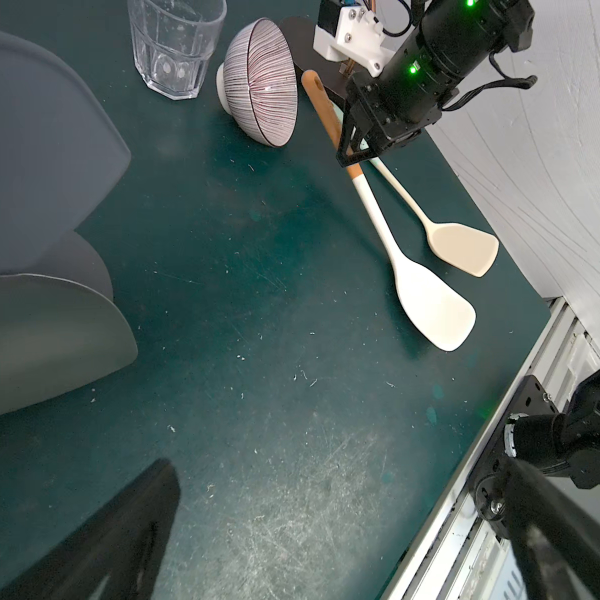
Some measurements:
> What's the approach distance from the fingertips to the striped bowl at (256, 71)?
32.5 cm
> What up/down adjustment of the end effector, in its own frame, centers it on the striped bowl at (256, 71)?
11.8 cm up
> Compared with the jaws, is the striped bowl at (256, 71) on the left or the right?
left
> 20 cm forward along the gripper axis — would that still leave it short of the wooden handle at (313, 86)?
yes
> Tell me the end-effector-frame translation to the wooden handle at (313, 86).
2.8 cm left; 10.8 cm up; 35.6 cm forward
